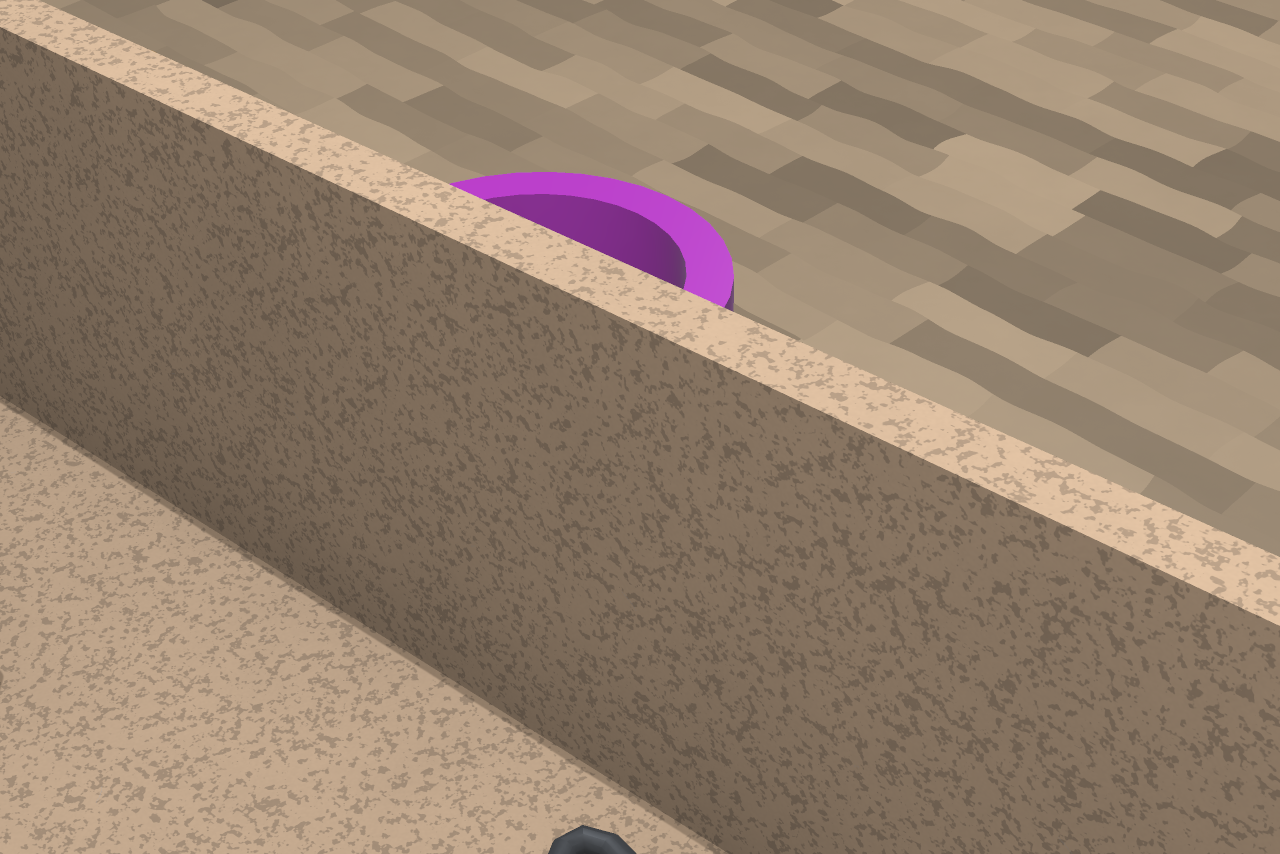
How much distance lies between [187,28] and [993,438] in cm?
189.1

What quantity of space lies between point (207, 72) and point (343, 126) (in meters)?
0.186

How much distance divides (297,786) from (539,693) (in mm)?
53

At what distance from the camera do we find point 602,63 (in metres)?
2.020

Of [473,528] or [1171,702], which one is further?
[473,528]

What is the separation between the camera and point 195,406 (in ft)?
1.543

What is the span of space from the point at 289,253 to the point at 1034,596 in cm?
17.3

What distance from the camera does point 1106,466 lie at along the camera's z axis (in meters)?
1.493

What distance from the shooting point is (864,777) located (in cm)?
36.8

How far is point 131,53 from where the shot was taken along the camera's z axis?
1.433 ft

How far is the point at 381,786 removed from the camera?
42.6cm

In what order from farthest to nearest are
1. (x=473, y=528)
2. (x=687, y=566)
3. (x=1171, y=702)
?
(x=473, y=528) > (x=687, y=566) > (x=1171, y=702)

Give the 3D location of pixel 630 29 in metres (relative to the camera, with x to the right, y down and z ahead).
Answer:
(-0.010, -0.400, 2.079)

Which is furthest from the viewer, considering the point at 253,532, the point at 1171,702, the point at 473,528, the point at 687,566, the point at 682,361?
the point at 253,532

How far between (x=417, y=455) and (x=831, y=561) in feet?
0.348

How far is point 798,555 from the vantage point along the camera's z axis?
0.351 metres

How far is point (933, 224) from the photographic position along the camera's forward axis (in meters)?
1.767

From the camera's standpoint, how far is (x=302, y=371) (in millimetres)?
432

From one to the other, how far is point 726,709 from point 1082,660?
88 mm

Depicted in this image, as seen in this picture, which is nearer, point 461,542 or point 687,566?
point 687,566

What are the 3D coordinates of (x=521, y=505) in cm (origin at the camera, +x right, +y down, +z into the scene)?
(-2.3, 1.5, 40.0)

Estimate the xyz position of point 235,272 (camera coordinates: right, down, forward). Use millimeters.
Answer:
(-84, -32, 431)
